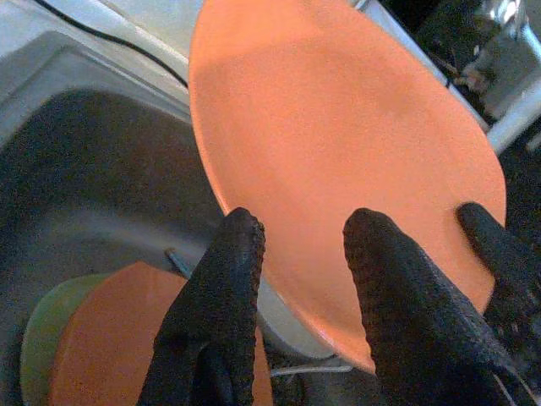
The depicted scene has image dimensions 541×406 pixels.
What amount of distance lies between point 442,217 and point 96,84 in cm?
31.1

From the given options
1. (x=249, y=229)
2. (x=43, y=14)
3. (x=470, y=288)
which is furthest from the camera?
(x=43, y=14)

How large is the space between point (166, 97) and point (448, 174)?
1.009 feet

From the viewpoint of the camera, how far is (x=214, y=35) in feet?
0.504

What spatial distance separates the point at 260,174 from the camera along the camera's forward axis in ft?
0.486

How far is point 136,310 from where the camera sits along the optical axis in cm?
30.8

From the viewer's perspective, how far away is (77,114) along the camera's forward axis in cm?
29.8

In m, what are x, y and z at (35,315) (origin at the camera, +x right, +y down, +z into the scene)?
(-0.204, 0.096, 0.293)

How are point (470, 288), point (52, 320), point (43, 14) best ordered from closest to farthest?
point (470, 288) → point (52, 320) → point (43, 14)

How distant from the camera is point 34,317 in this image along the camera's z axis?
29.1 centimetres

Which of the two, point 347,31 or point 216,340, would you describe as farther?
point 347,31

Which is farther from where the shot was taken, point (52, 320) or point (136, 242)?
point (136, 242)

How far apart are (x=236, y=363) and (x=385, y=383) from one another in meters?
0.031

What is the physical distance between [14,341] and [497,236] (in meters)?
0.358

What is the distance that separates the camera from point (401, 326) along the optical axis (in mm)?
66

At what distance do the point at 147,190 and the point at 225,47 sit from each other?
11.79 inches

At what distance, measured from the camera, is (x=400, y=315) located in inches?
2.63

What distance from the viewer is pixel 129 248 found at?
42.2 cm

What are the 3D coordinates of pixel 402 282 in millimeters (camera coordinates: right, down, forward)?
(26, 16, 69)

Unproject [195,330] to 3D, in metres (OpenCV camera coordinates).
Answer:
(-0.014, 0.022, 0.061)

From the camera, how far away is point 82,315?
0.905 feet

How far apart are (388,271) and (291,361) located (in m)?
0.407

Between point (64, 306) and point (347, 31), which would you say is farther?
point (64, 306)
